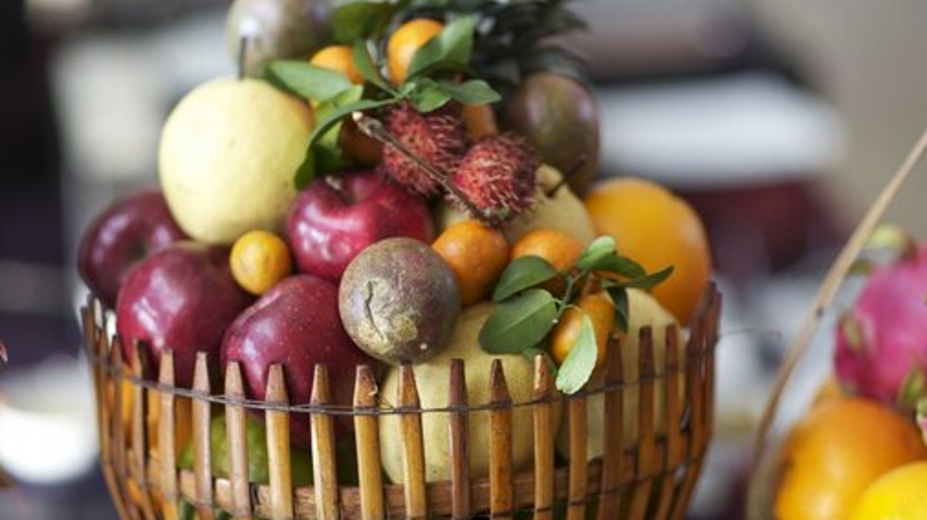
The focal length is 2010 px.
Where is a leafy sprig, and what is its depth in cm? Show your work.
Pixel: (548, 308)
Edge pixels: (480, 343), (671, 266)
Size in the image = sqrt((671 - 480)^2 + (343 - 266)^2) = 206 px
Real size ≈ 10.2 cm
Distance = focal length * real size / size in the image = 2010 * 10.2 / 206 = 99.5 cm
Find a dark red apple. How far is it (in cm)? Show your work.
Pixel: (295, 346)
Edge pixels: (270, 290), (339, 431)
Size in the image = sqrt((339 - 270)^2 + (431 - 290)^2) = 157 px
Real size ≈ 7.9 cm
Distance = focal length * real size / size in the image = 2010 * 7.9 / 157 = 101.1 cm
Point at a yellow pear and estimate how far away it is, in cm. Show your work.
Pixel: (475, 396)
Edge pixels: (389, 476), (517, 354)
Size in the image = sqrt((517 - 389)^2 + (476 - 354)^2) = 177 px
Real size ≈ 8.8 cm
Distance = focal length * real size / size in the image = 2010 * 8.8 / 177 = 99.9 cm
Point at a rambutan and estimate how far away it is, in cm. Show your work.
Pixel: (424, 145)
Edge pixels: (411, 191), (431, 112)
Size in the image = sqrt((431 - 411)^2 + (191 - 112)^2) = 81 px
Real size ≈ 4.2 cm
Distance = focal length * real size / size in the image = 2010 * 4.2 / 81 = 104.2 cm
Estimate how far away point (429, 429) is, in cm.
98.6
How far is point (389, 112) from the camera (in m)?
1.059
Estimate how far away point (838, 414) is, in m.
1.154
